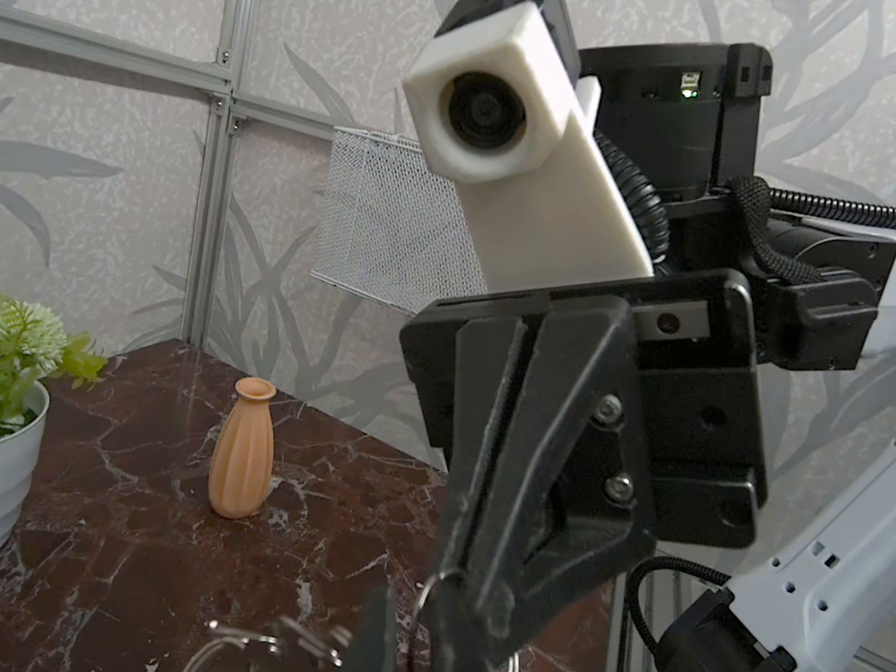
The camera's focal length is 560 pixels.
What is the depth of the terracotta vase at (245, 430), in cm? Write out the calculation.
Physical size ≈ 13.1 cm
Edges: (235, 517), (252, 378)
Apparent size = sqrt((252 - 235)^2 + (517 - 378)^2) = 140 px
Distance from the camera = focal length * physical size / apparent size = 560 * 13.1 / 140 = 52.4 cm
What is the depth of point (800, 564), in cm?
36.8
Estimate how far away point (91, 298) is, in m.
0.77
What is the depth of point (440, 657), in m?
0.08
